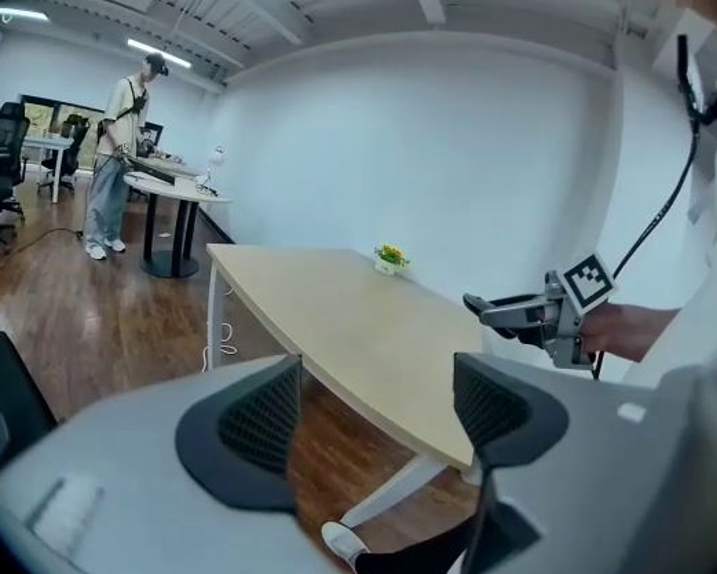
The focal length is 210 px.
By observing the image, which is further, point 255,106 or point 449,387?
point 255,106

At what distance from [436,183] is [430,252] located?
445 millimetres

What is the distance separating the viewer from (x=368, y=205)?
1.43m

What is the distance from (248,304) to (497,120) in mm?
1585

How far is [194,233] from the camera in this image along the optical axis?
2.53 m

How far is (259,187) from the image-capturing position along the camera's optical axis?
7.079 ft

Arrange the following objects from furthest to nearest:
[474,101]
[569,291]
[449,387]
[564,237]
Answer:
1. [474,101]
2. [564,237]
3. [449,387]
4. [569,291]

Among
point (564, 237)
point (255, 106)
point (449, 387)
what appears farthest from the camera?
point (255, 106)

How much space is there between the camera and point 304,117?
1686 mm

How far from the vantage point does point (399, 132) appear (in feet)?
3.96

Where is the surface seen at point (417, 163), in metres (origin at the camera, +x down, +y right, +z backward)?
(-0.816, 0.380, -1.181)

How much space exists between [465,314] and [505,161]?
3.053 feet

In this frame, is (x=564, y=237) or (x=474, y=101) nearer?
(x=564, y=237)

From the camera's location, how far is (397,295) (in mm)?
975

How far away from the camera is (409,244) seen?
4.268 feet

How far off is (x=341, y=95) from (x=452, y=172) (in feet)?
4.31

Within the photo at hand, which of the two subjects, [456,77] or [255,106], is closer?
[456,77]

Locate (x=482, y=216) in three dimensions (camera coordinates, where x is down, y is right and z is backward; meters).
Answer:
(-0.399, 0.716, -1.028)

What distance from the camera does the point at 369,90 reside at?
1273mm

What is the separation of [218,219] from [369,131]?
271.3cm

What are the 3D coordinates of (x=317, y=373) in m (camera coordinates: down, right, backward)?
(0.189, -0.091, -0.444)

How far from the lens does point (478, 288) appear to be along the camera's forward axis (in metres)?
1.11

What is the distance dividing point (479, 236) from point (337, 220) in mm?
1053
